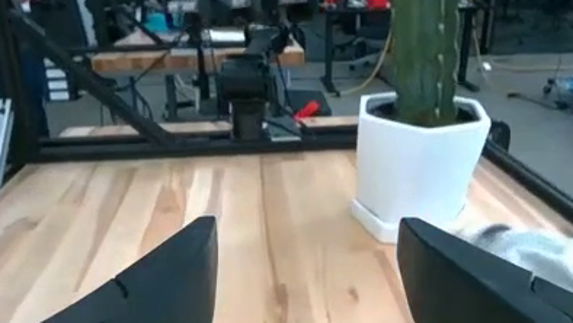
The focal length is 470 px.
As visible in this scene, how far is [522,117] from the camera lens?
3787 mm

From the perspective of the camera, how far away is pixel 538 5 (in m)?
4.799

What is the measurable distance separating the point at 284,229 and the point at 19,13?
19.23 inches

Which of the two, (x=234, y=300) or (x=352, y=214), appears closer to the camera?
(x=234, y=300)

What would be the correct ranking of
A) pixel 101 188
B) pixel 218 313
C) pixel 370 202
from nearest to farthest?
pixel 218 313
pixel 370 202
pixel 101 188

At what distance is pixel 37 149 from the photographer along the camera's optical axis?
74.2cm

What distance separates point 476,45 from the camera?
5.190 m

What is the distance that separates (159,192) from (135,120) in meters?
0.157

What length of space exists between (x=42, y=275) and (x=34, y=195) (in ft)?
0.687

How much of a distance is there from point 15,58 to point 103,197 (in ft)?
0.834

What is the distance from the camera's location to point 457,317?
0.082m

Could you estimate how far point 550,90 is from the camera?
14.068ft

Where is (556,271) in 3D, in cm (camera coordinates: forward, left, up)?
(37.4, -21.2, -8.6)

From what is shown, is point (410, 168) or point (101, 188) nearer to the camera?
point (410, 168)

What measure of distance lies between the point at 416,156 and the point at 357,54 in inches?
174.48

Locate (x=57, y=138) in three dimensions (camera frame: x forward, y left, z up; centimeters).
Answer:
(78.5, 38.7, 3.8)

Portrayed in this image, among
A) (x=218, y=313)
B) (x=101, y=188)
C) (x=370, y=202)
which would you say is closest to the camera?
(x=218, y=313)

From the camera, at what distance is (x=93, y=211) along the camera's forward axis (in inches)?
23.20

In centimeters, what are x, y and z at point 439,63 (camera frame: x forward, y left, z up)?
(45.2, -14.6, 9.3)

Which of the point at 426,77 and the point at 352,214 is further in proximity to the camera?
the point at 352,214

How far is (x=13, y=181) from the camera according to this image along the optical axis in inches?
26.65

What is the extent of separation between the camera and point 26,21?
2.174 ft

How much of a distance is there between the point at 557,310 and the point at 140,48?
1850mm
